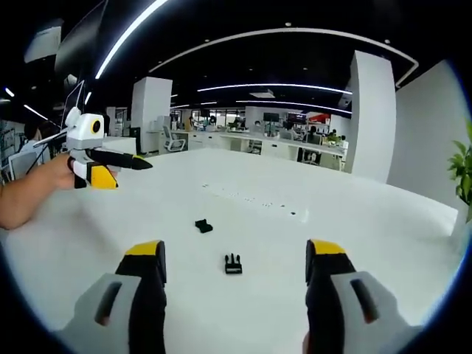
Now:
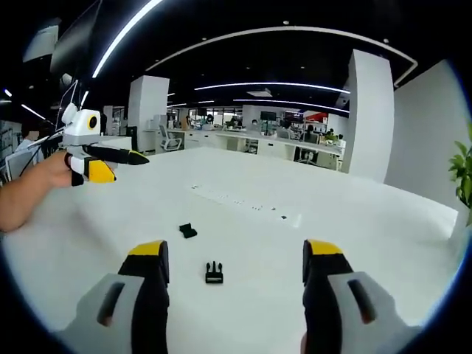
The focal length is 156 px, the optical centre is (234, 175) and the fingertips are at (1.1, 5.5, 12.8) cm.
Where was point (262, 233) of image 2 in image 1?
[273, 228]
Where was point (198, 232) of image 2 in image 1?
[213, 227]
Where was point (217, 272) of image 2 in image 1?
[236, 263]
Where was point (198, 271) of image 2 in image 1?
[217, 263]
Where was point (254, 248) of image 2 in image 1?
[267, 241]
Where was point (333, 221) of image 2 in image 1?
[338, 218]
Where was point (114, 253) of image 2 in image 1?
[117, 252]
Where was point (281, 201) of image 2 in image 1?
[287, 200]
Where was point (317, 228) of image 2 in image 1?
[323, 224]
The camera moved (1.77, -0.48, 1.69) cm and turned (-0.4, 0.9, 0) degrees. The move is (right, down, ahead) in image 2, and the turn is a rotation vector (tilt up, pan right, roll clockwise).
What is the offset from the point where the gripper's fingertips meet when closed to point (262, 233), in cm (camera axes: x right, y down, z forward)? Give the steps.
Match in image 1: (273, 228)
Lens distortion: small
Corrected for the turn = (273, 228) rotated by (0.4, -0.9, 0) degrees = (270, 227)
Shift in x = 270 - 262 = 8 px, too small to triangulate
Estimated depth ≈ 23.2 cm
Right of the camera ≈ 4.3 cm
Down from the camera ≈ 9.1 cm
From the fingertips = (right, down, depth) - fingertips = (4.3, 9.1, 23.2) - (1.1, 5.5, 12.8) = (3.2, 3.6, 10.4) cm
Between the fingers? no
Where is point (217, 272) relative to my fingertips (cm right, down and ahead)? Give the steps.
Match in image 1: (236, 263)
Lens distortion: too large to triangulate
Estimated depth ≈ 15.1 cm
Right of the camera ≈ -1.9 cm
Down from the camera ≈ 10.9 cm
From the fingertips = (right, down, depth) - fingertips = (-1.9, 10.9, 15.1) - (1.1, 5.5, 12.8) = (-3.0, 5.4, 2.3) cm
Between the fingers? no
